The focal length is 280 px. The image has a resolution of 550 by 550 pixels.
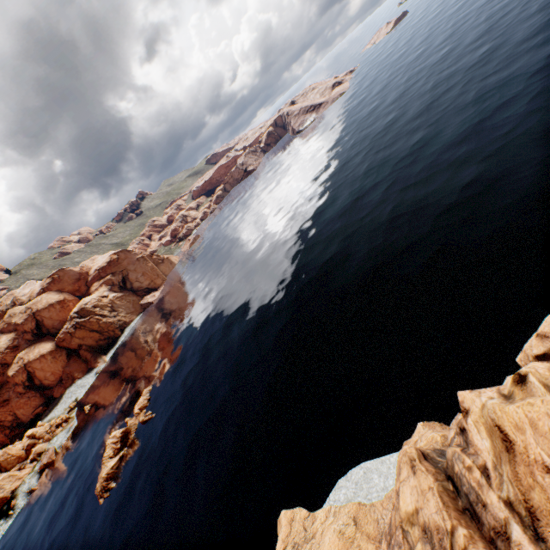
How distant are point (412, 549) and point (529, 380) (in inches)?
262

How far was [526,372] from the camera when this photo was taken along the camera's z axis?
8.09 meters

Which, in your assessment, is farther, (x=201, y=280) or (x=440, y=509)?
(x=201, y=280)

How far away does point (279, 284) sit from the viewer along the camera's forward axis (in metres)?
46.8

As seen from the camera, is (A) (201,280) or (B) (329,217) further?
(A) (201,280)

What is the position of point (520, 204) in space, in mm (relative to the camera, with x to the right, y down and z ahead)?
(23991, -6849, 26891)

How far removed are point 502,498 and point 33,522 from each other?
72.7m

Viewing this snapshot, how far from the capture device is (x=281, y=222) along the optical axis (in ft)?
218

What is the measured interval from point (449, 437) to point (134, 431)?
1931 inches

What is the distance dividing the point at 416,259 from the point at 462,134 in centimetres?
2526

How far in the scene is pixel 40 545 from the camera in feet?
136

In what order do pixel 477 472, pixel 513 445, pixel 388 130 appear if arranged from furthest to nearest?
pixel 388 130 > pixel 477 472 > pixel 513 445

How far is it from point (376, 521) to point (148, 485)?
3090 cm

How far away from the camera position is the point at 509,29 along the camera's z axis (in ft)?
182

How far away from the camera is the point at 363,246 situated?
38781 mm

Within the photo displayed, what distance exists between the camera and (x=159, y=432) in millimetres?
40844

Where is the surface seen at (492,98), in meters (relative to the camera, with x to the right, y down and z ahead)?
(33.69, -27.31, 42.53)

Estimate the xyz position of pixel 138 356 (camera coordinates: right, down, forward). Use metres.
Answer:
(-34.08, 20.32, 68.81)

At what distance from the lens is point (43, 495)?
170ft

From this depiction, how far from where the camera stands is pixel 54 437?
65.6m

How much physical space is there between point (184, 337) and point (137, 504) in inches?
1135

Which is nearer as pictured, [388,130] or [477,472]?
[477,472]

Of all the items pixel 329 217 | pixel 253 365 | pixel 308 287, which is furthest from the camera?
pixel 329 217
